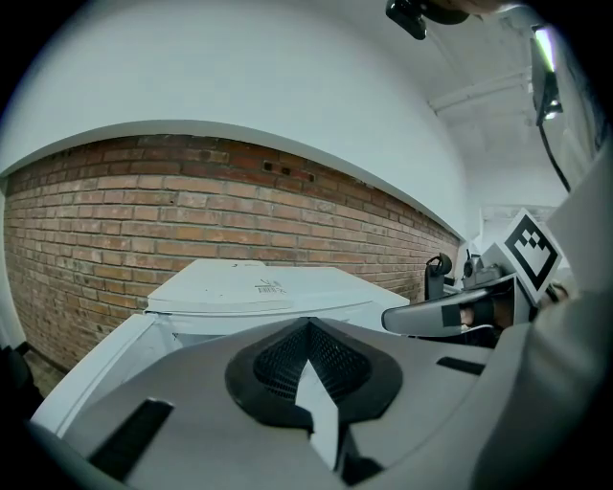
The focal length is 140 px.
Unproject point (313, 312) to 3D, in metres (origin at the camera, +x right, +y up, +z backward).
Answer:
(0.009, -0.100, -0.203)

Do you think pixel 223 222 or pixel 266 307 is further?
pixel 223 222

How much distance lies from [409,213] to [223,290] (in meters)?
1.273

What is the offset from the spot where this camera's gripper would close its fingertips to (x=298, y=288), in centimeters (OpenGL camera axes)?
(-2.6, -3.0, -16.2)

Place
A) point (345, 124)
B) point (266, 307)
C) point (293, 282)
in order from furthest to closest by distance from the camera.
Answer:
point (345, 124) > point (293, 282) > point (266, 307)

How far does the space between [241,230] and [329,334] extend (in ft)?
1.731

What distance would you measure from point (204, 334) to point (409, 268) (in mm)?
1375

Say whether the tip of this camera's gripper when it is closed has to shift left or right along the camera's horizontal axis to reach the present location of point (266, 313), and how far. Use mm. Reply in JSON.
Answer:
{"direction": "left", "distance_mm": 61}

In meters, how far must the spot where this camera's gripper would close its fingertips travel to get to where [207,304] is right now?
0.137

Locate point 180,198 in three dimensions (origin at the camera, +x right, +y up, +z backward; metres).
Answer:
(-0.460, 0.170, -0.412)

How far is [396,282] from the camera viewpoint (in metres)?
1.004

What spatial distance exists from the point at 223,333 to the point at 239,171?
0.543 metres

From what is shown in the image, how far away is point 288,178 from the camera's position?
22.68 inches

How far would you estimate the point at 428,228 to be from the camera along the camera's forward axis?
1200 mm

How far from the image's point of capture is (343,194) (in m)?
0.700

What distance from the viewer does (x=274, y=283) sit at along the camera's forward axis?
0.256 m

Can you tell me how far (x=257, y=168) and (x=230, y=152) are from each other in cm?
12.5

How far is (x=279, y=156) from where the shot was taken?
0.546 meters

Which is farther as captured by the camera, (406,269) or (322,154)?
(406,269)

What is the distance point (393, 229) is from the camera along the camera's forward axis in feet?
2.989

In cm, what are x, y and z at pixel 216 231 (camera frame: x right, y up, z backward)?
(-33.5, 5.3, -48.3)

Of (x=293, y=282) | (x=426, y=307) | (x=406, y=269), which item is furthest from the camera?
(x=406, y=269)

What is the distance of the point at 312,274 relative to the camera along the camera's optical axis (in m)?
0.396

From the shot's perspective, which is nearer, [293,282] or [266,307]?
[266,307]

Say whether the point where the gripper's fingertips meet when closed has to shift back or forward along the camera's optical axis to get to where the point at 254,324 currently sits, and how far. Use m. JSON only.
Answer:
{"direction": "forward", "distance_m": 0.058}

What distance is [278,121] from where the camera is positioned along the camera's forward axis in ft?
1.291

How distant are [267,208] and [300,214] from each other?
0.465 feet
